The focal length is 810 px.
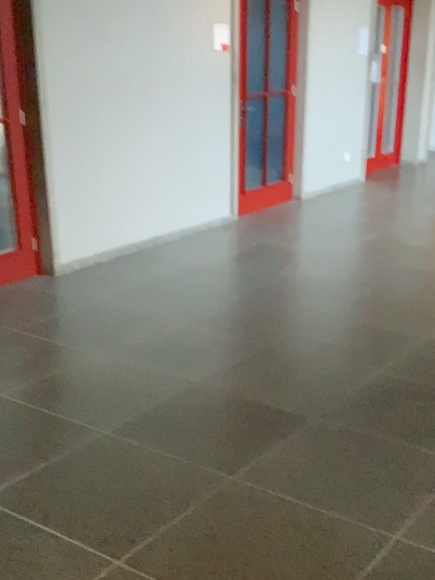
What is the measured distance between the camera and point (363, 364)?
4.26 meters

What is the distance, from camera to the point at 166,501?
2997 mm

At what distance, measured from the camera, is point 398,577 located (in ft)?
8.34

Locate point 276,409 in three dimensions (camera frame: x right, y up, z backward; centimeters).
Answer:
(28, -56, -374)

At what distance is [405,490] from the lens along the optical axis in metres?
3.07

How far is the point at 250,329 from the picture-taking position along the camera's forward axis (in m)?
4.77

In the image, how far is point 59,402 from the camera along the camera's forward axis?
3809 mm

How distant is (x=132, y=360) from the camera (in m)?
4.31

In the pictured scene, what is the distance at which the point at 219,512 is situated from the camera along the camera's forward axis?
292 centimetres

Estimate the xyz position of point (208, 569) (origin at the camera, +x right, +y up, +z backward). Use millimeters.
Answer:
(-30, -913, -2586)

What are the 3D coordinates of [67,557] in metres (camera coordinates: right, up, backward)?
(-0.50, -0.89, -2.64)

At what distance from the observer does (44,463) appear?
325cm
